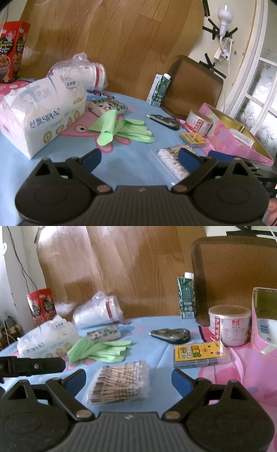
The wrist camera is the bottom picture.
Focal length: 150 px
Pick the farther one: the point at (186, 371) or the point at (23, 368).
Answer:
point at (186, 371)
Pick the farther one: the point at (204, 382) or the point at (182, 269).
Answer:
point at (182, 269)
Pick the farther one: the point at (242, 396) or the point at (162, 365).
Answer:
point at (162, 365)
What depth would a depth sensor at the camera report for the point at (179, 435)? (in mm) Leave out the unit.
Answer:
45
Kindly provide the distance between the point at (182, 269) and the point at (242, 396). (in mm) Leave out the unit.
Answer:
440
